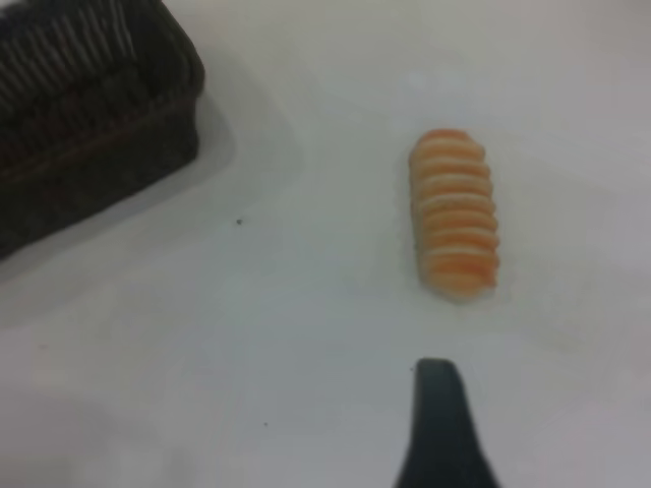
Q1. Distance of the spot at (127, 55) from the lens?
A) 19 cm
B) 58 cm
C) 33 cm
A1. B

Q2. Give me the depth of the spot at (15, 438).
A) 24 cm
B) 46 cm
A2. B

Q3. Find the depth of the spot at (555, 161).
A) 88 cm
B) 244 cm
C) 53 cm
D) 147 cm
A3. C

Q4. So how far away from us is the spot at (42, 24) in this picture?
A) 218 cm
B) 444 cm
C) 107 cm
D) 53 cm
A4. D

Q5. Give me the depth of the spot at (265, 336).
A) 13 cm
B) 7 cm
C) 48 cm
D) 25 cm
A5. C

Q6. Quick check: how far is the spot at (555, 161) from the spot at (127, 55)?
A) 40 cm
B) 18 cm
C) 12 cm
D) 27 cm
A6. A

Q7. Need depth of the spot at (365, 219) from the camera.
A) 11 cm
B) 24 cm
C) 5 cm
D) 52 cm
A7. D

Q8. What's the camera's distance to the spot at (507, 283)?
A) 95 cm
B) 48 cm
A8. B

